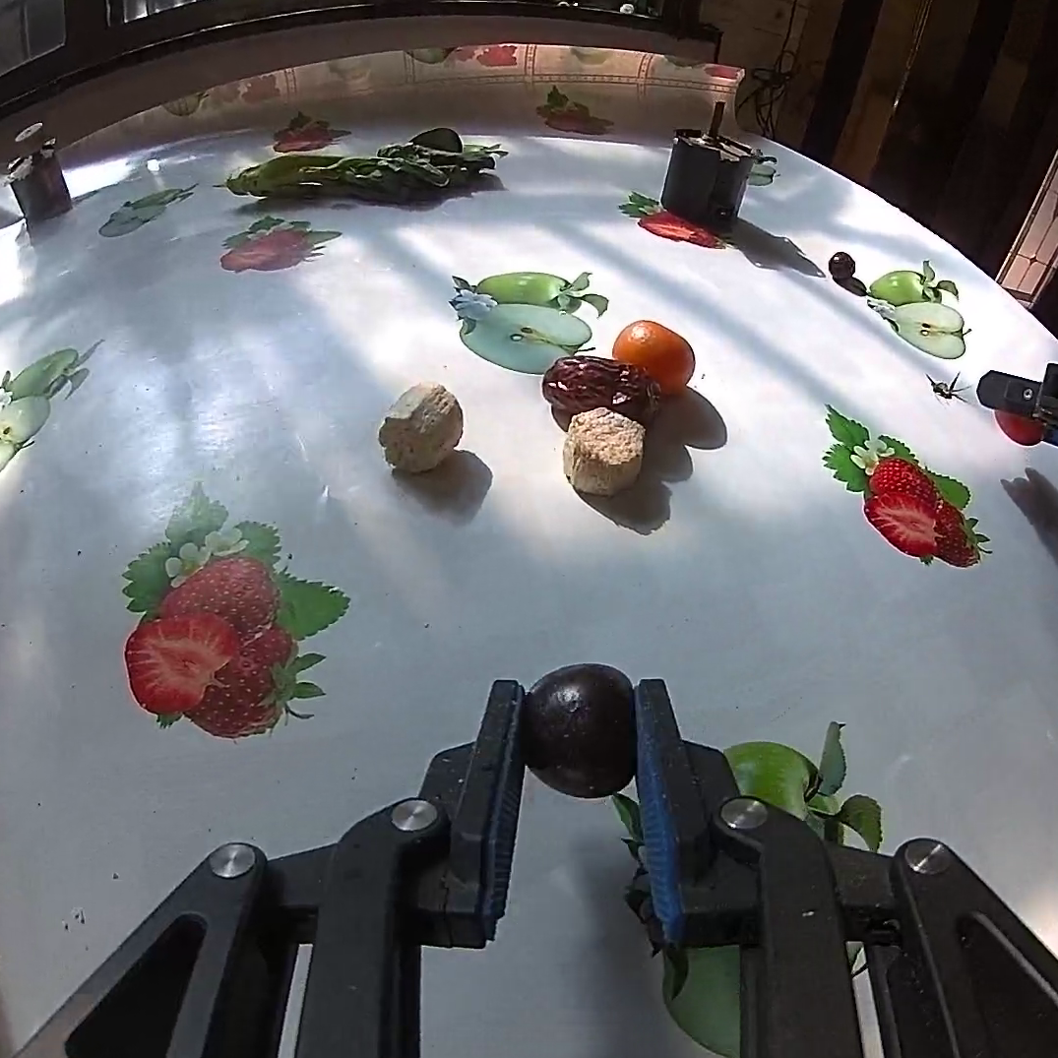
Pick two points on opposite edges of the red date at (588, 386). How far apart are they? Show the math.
Actual size ≈ 4.3 cm
Edge pixels: (544, 381), (660, 395)
Apparent size = √((660 - 544)² + (395 - 381)²) = 117 px
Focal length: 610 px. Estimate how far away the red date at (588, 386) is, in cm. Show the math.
Distance from the camera = focal length × actual size / apparent size = 610 × 4.3 / 117 = 22.4 cm
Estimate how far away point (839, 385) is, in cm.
27.3
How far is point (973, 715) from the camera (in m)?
0.170
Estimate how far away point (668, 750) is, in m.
0.093
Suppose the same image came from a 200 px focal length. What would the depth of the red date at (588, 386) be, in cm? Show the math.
Distance from the camera = focal length × actual size / apparent size = 200 × 4.3 / 117 = 7.4 cm
